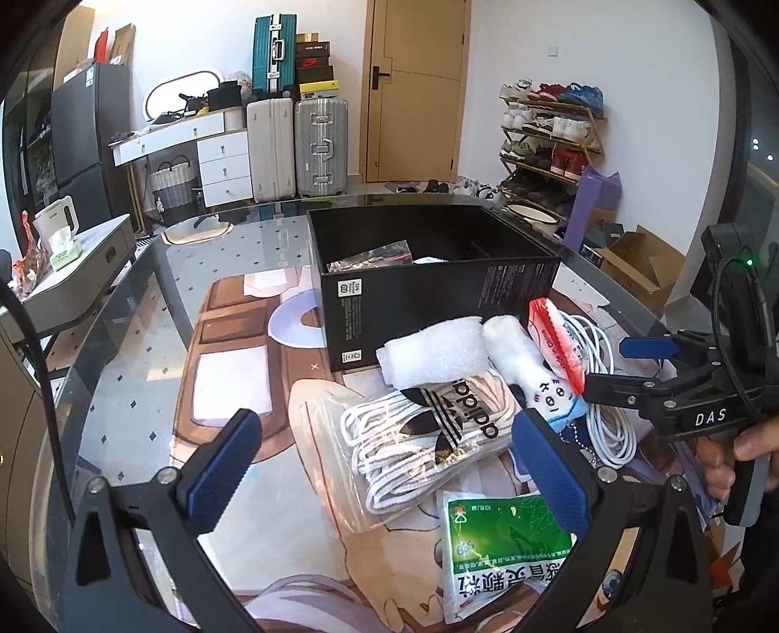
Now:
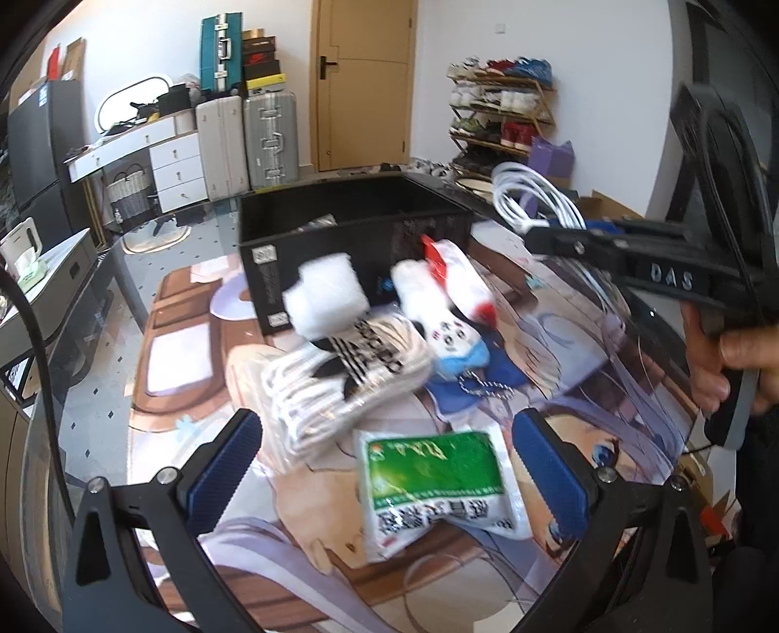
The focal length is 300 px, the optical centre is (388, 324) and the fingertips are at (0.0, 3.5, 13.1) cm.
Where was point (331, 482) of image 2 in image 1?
[409, 542]
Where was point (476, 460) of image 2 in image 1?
[552, 522]
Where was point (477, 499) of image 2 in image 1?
[553, 562]
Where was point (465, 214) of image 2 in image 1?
[552, 262]
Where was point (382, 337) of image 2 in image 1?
[475, 394]
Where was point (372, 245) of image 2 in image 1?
[460, 287]
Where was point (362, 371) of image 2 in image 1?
[457, 432]
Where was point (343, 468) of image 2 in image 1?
[423, 528]
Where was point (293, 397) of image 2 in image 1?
[379, 452]
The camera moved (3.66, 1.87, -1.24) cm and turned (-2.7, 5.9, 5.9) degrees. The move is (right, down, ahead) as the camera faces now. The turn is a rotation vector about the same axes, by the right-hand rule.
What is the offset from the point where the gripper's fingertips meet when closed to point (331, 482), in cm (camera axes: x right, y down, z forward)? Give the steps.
Match in image 1: (409, 542)
Lens distortion: too large to triangulate
Depth by eye ≈ 13.2 cm
Right of the camera ≈ -2.8 cm
Down from the camera ≈ 7.9 cm
Offset = (right, down, depth) − fingertips = (-2.8, 7.9, 13.2) − (0.0, 3.5, 13.1) = (-2.8, 4.4, 0.1) cm
If I closed now, would that point be between the fingertips? no
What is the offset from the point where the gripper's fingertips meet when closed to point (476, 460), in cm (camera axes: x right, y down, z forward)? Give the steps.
Match in image 1: (552, 522)
Lens distortion: too large to triangulate
Depth by eye ≈ 13.4 cm
Right of the camera ≈ 4.4 cm
Down from the camera ≈ 6.8 cm
Offset = (right, down, depth) − fingertips = (4.4, 6.8, 13.4) − (0.0, 3.5, 13.1) = (4.4, 3.3, 0.3) cm
If I closed now, would that point be between the fingertips? no
